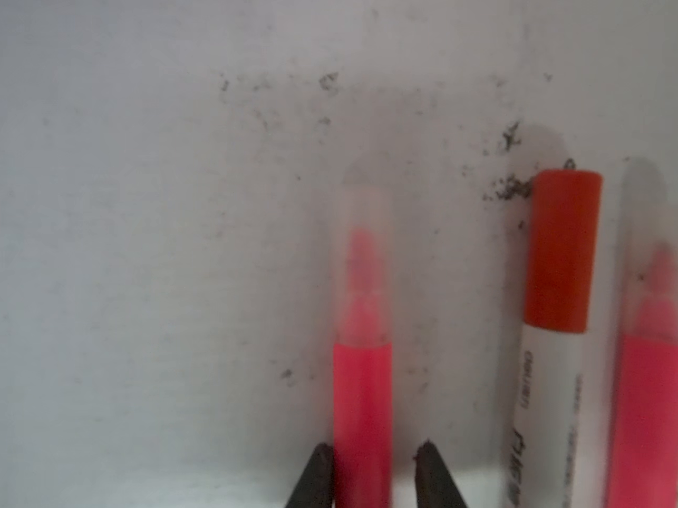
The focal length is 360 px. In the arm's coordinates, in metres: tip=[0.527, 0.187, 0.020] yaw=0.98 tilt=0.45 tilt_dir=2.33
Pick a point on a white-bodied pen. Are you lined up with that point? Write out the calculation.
White-bodied pen: at (549, 412)
Going straight down, the gripper lands at: (373, 460)
Error right in the picture ≈ 0.045 m
Error up in the picture ≈ 0.013 m
Picture right, in the arm's axes = (cos(yaw), sin(yaw)) = (cos(0.98), sin(0.98)) = (0.557, 0.830)
Picture up, in the arm's axes = (-sin(yaw), cos(yaw)) = (-0.830, 0.557)
Move = error right * picture right + error up * picture up = 0.045 * (0.557, 0.830) + 0.013 * (-0.830, 0.557) = (0.014, 0.045) m
New position = tip + move = (0.527, 0.187) + (0.014, 0.045) = (0.541, 0.232) m
Distance to move = sqrt(0.014^2 + 0.045^2) = 0.047 m
Lined up (within 0.02 m)? 0.047 >= 0.02, so no
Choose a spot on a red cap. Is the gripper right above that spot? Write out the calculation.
Red cap: at (563, 254)
Going straight down, the gripper lands at: (373, 460)
Error right in the picture ≈ 0.047 m
Error up in the picture ≈ 0.052 m
Picture right, in the arm's axes = (cos(yaw), sin(yaw)) = (cos(0.98), sin(0.98)) = (0.557, 0.830)
Picture up, in the arm's axes = (-sin(yaw), cos(yaw)) = (-0.830, 0.557)
Move = error right * picture right + error up * picture up = 0.047 * (0.557, 0.830) + 0.052 * (-0.830, 0.557) = (-0.017, 0.068) m
New position = tip + move = (0.527, 0.187) + (-0.017, 0.068) = (0.510, 0.255) m
Distance to move = sqrt((-0.017)^2 + 0.068^2) = 0.070 m
Lined up (within 0.02 m)? 0.070 >= 0.02, so no
